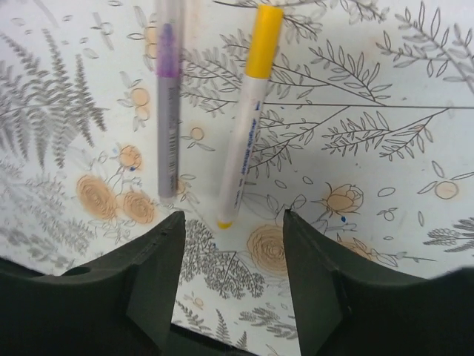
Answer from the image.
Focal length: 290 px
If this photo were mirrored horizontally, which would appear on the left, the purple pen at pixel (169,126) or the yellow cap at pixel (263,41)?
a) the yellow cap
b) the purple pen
a
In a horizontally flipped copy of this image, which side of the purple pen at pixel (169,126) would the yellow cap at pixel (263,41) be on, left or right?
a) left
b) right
a
